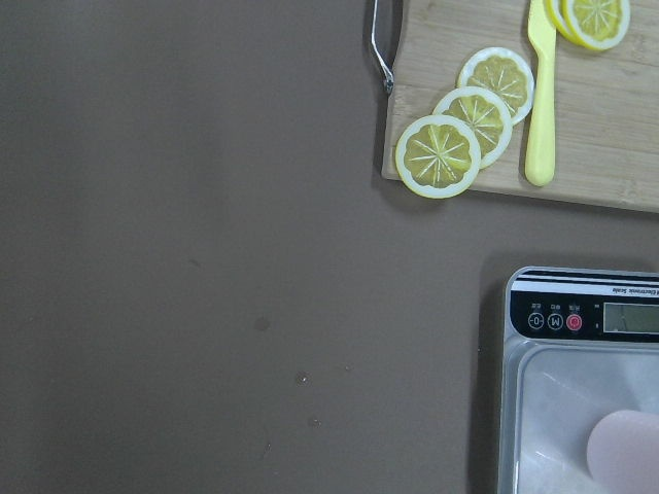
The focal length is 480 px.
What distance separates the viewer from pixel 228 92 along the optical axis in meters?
0.339

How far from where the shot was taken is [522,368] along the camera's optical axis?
0.320m

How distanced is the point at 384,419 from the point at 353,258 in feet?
0.386

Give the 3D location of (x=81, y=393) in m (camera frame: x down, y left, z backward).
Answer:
(0.096, 0.166, -0.319)

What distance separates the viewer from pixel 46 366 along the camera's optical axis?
31.7 centimetres

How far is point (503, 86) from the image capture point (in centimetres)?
34.2

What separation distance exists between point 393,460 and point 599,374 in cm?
15.4

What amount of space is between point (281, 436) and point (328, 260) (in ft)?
0.418

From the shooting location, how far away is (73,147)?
0.324 m

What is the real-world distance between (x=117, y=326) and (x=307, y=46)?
0.237 metres

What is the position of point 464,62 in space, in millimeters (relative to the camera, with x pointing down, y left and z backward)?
(-134, -96, -342)

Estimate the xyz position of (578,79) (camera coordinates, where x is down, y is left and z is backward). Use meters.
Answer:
(-0.126, -0.184, -0.354)

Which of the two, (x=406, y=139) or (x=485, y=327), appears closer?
(x=406, y=139)

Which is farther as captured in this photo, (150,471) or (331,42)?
(331,42)

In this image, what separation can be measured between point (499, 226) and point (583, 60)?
5.44 inches

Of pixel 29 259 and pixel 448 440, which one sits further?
pixel 448 440

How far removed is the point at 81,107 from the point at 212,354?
7.52 inches

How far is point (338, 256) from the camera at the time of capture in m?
0.344

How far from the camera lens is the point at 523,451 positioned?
31.7 cm

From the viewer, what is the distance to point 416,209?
35.3 centimetres

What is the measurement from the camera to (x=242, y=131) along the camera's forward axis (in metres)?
0.339
